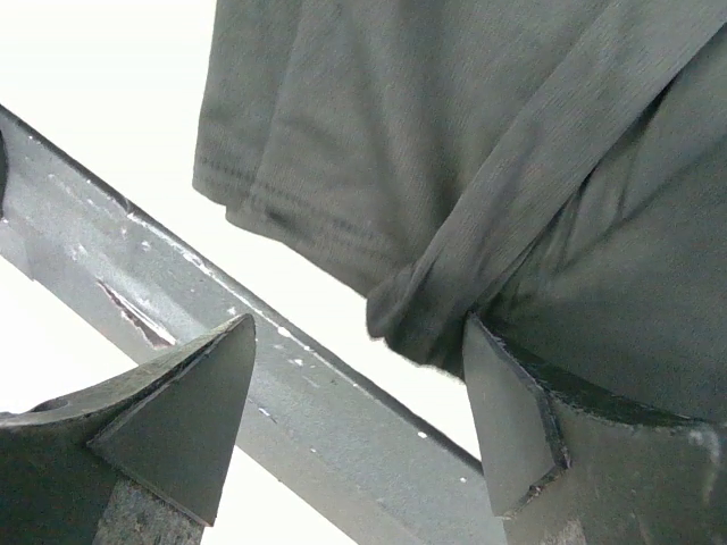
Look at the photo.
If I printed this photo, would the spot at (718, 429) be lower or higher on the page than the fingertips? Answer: In the photo, the spot at (718, 429) appears lower than the fingertips.
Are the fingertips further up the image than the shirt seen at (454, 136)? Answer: No.
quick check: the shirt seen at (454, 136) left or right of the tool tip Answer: To grasp the shirt seen at (454, 136), the jaws have to slide right.
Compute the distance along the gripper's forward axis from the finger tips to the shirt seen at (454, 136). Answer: Ignoring sideways offset, the shirt seen at (454, 136) is ahead of the fingertips along the gripper's axis by 3.4 cm.
